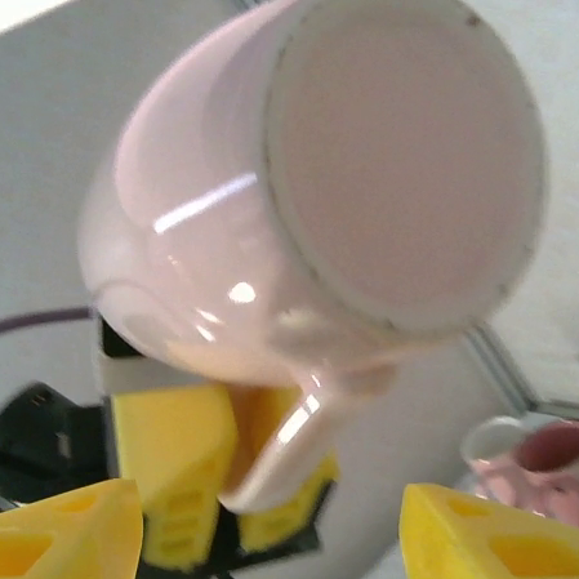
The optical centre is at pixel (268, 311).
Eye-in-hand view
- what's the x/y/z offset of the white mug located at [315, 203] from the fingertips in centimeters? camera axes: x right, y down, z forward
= (0.5, -4.9, -3.0)
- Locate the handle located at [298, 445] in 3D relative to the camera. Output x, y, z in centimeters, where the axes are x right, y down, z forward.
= (0.6, 2.7, 10.1)
